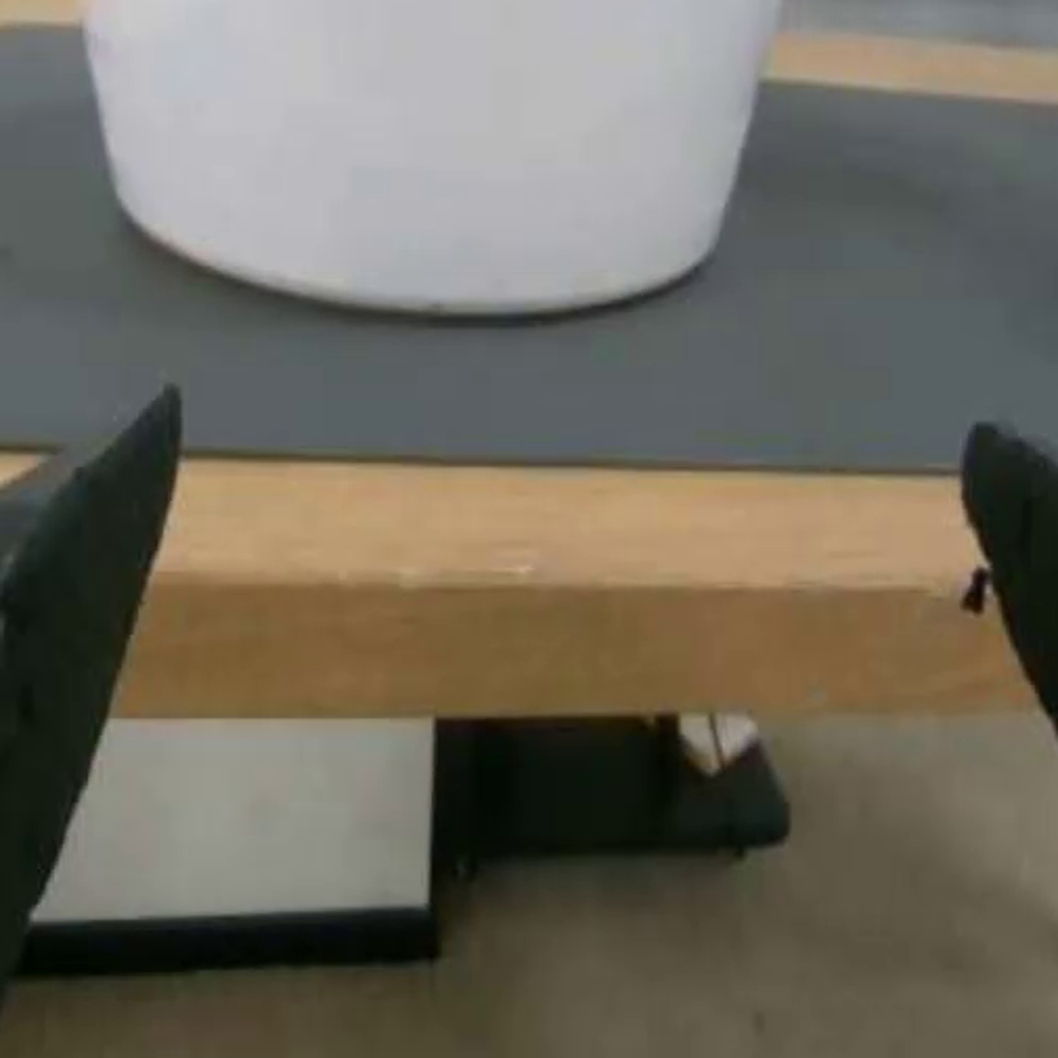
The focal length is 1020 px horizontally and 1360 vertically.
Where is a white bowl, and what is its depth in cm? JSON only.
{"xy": [430, 34], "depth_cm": 23.7}
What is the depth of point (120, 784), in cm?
102.8
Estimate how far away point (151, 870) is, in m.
1.060
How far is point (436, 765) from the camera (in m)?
1.076
